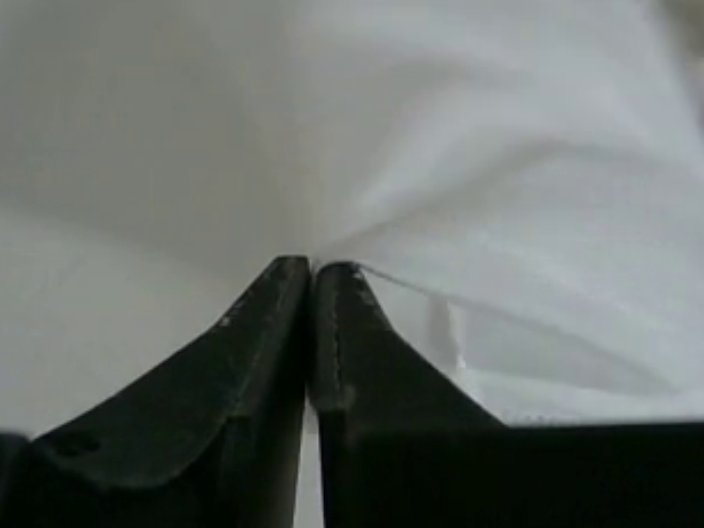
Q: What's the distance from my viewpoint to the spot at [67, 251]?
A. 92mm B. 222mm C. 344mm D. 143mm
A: C. 344mm
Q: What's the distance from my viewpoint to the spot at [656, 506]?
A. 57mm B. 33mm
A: B. 33mm
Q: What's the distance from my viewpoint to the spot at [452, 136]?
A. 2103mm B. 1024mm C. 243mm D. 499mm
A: D. 499mm
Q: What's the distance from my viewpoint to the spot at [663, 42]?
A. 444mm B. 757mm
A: B. 757mm
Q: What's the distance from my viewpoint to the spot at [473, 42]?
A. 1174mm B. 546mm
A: B. 546mm
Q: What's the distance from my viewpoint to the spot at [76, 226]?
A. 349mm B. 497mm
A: A. 349mm
